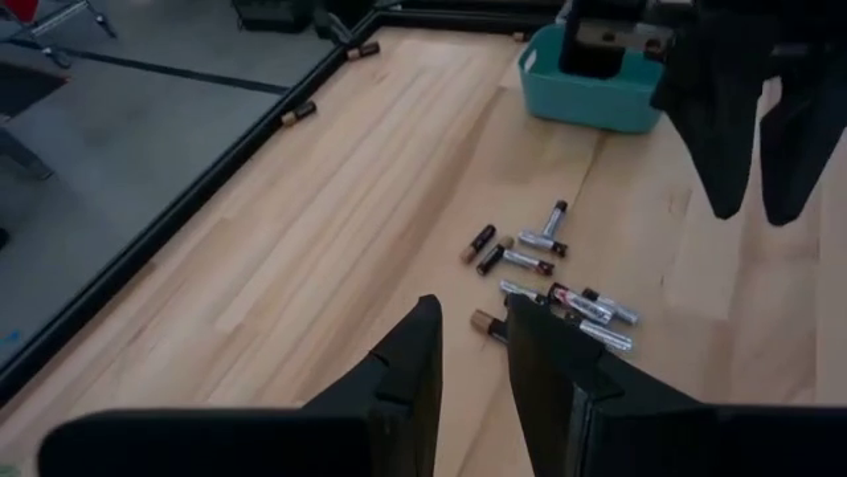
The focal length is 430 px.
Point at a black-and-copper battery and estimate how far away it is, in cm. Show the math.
Location: (483, 237)
Endpoints: (462, 261), (493, 227)
Size in pixels = sqrt((493 - 462)**2 + (261 - 227)**2) = 46 px
True size ~ 4.3 cm
Depth = focal length * true size / size in pixels = 430 * 4.3 / 46 = 40.2 cm
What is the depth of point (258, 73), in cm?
241.2
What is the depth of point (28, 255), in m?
1.81
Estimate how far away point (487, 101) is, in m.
0.51
